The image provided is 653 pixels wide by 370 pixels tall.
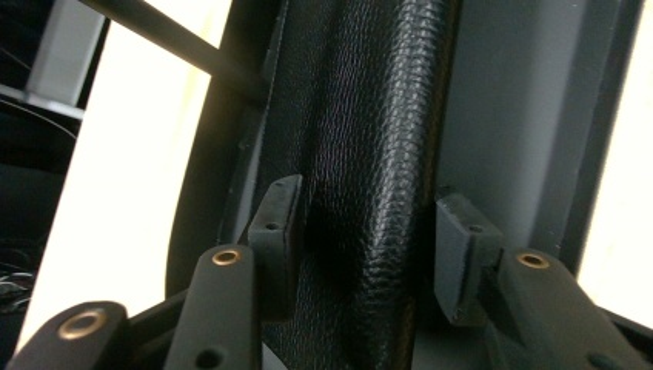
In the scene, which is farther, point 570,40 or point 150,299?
point 150,299

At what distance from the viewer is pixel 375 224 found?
0.089 meters

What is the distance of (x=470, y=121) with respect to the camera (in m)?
0.125

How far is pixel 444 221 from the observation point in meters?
0.081

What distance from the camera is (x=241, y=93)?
16.4 cm

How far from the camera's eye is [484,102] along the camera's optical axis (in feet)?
0.404

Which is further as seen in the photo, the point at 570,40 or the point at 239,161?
the point at 239,161

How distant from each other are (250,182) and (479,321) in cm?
13.0

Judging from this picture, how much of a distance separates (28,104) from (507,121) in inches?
59.43

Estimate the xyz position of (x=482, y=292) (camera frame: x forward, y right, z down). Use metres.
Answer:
(0.071, 0.033, 0.023)

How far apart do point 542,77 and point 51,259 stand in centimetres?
37.2

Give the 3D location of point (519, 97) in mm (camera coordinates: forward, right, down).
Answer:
(117, 68, -31)

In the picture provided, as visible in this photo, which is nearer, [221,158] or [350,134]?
[350,134]

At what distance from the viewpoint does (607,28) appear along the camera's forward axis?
107 mm

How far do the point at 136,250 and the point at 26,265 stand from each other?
1594 millimetres

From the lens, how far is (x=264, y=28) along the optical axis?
7.01 inches

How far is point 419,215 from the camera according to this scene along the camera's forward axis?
0.088 m
